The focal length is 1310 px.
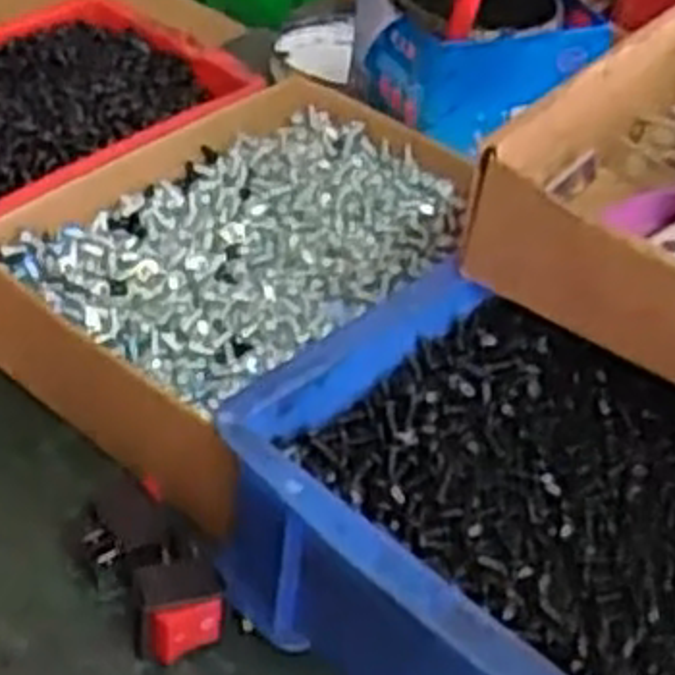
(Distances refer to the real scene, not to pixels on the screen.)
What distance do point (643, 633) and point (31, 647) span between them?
19.9cm

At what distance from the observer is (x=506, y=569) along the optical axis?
17.41 inches

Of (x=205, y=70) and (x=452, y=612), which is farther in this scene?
(x=205, y=70)

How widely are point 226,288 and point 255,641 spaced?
16.5cm

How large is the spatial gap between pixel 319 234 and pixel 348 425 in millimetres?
153

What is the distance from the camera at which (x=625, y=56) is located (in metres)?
0.53

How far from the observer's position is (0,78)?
0.61 meters

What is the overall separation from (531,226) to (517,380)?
70mm

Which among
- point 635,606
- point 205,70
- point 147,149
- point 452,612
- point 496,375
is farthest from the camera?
point 205,70

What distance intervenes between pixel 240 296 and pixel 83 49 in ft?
0.56

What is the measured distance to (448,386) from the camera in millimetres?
487

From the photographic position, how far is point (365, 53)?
2.179 feet

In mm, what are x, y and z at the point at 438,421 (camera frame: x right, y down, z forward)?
(35, 30, 476)

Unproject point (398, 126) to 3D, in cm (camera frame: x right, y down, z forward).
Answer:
(2.9, -10.0, 62.5)

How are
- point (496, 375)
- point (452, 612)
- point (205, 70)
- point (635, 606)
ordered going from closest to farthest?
point (452, 612), point (635, 606), point (496, 375), point (205, 70)

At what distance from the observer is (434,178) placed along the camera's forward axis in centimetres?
61.2

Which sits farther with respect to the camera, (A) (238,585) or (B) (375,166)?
(B) (375,166)

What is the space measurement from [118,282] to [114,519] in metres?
0.12

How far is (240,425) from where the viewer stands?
42.5 centimetres

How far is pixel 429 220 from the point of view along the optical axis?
597 mm

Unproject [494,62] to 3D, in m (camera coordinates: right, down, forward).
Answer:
(0.073, -0.128, 0.616)

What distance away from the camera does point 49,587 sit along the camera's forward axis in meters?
0.46

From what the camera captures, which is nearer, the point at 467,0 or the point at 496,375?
the point at 496,375
